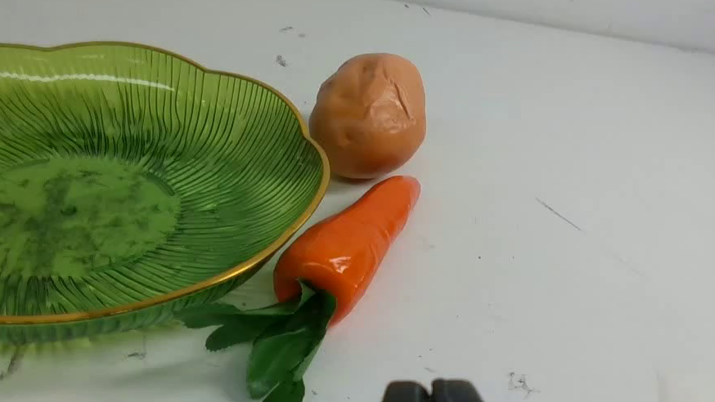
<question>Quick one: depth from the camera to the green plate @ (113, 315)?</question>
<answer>27.3 cm</answer>
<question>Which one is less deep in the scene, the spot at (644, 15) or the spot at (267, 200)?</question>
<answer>The spot at (267, 200)</answer>
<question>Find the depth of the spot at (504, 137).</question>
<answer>52.9 cm</answer>
